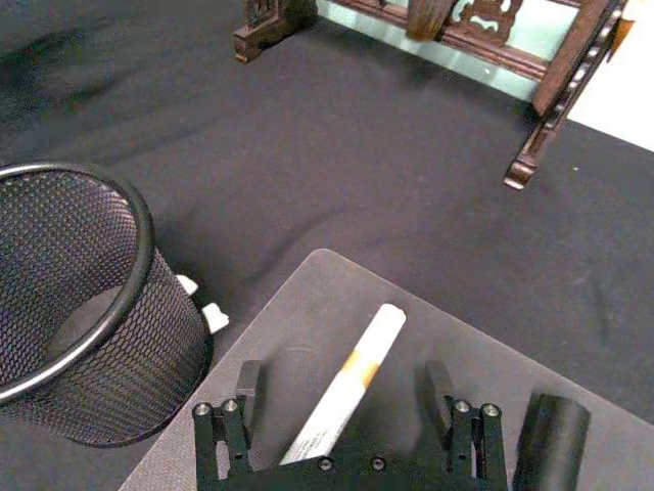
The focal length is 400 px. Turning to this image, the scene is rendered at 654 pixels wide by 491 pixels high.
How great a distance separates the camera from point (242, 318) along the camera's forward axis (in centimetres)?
21.7

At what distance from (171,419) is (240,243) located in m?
0.103

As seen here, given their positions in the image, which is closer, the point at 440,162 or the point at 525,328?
the point at 525,328

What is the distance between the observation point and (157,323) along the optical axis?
14.4 centimetres

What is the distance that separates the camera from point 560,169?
28.5cm

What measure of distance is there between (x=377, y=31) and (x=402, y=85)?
78 mm

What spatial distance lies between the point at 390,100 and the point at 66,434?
0.300 meters

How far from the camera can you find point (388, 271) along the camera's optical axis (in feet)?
0.769

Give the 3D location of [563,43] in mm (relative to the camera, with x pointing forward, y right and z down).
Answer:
(238, 143, -121)

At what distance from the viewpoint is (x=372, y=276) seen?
0.231 metres

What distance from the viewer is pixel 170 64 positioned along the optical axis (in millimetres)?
351

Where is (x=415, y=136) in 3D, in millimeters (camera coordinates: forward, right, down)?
(303, 68, -82)

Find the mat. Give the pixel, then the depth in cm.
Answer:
(297,317), 21.4 cm

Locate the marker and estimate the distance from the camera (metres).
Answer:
(352, 375), 0.183 metres

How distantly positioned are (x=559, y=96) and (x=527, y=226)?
3.12 inches

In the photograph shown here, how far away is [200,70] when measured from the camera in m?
0.348

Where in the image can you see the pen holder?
(102, 338)

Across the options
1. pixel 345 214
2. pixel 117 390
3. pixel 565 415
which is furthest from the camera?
pixel 345 214

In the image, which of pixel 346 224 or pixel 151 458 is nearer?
pixel 151 458

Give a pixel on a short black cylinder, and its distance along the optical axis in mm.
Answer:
[549,441], 167 mm

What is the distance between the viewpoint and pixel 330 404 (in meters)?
0.176
